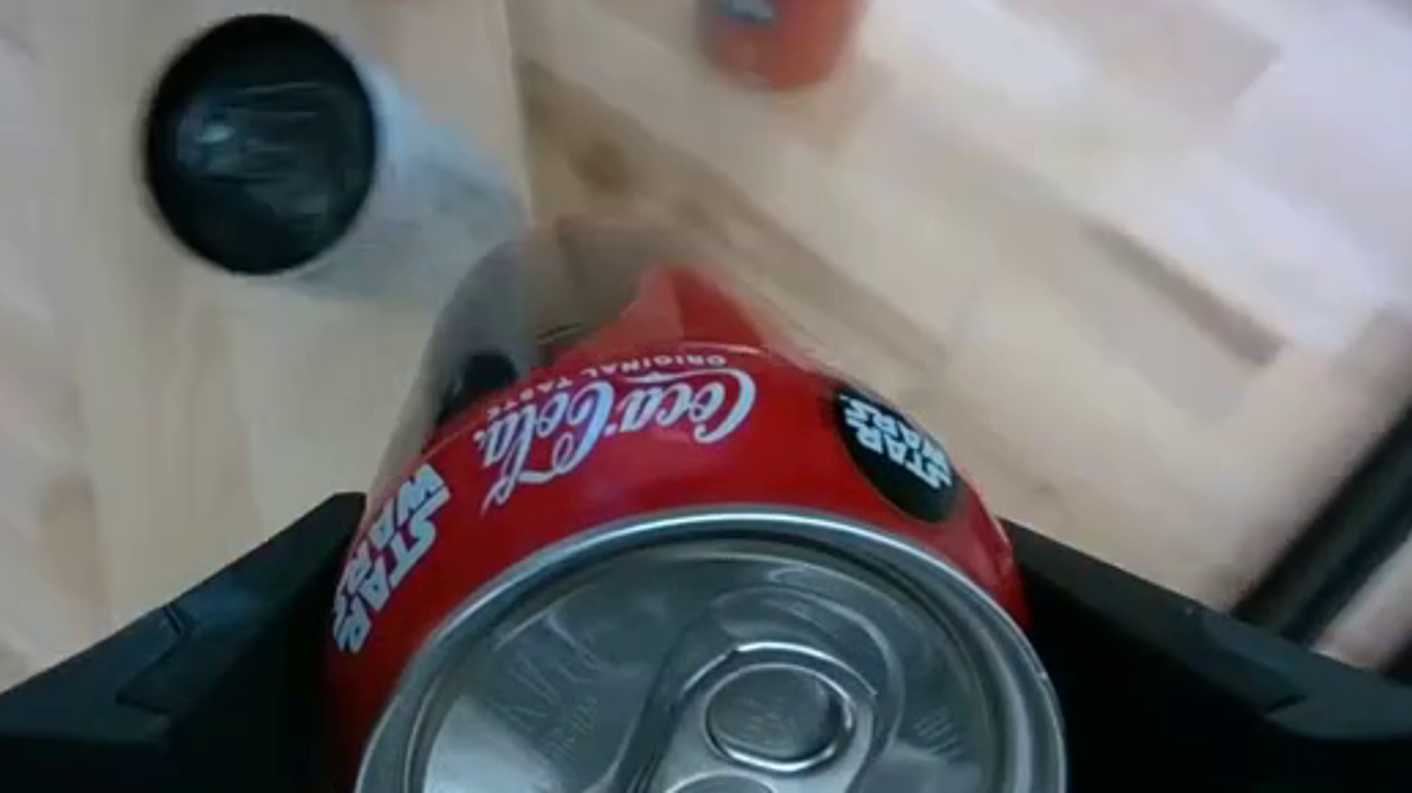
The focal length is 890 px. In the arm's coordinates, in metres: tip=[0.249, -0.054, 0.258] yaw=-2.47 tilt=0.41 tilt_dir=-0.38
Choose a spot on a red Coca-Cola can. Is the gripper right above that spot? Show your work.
Red Coca-Cola can: at (677, 646)
Going straight down, the gripper lands at: (677, 545)
Error right in the image ≈ 0.005 m
Error up in the image ≈ 0.000 m
Image right, in the arm's axes = (cos(yaw), sin(yaw)) = (cos(-2.47), sin(-2.47)) = (-0.783, -0.622)
Image up, in the arm's axes = (-sin(yaw), cos(yaw)) = (0.622, -0.783)
Move = error right × image right + error up × image up = 0.005 × (-0.783, -0.622) + 0.000 × (0.622, -0.783) = (-0.004, -0.003) m
Target = tip + move = (0.249, -0.054) + (-0.004, -0.003) = (0.245, -0.057) m
Distance to move = √((-0.004)² + (-0.003)²) = 0.005 m
Lined up (within 0.02 m)? 0.005 < 0.02, so yes
